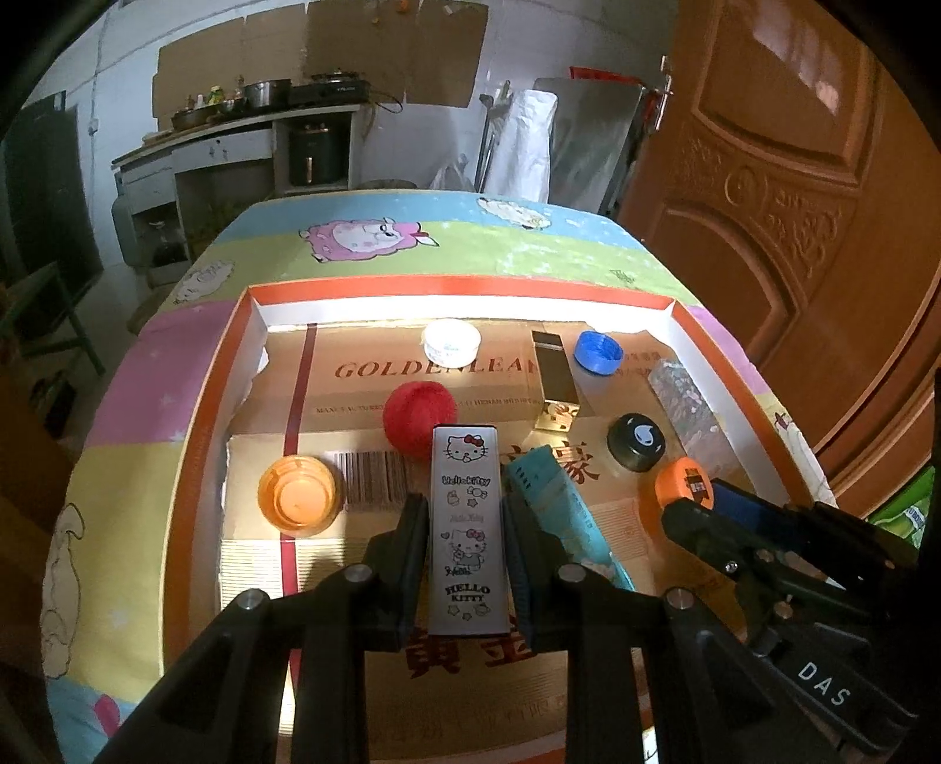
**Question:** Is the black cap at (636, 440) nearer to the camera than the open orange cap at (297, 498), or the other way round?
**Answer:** the open orange cap

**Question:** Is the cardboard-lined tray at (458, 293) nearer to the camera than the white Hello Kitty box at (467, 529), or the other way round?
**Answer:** the white Hello Kitty box

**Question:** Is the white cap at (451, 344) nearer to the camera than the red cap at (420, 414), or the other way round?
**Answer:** the red cap

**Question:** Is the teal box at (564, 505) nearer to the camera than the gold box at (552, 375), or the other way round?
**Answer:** the teal box

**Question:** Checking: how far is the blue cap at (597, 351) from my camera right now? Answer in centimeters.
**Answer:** 21.1 centimeters

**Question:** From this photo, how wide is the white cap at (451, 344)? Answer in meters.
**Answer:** 0.030 meters

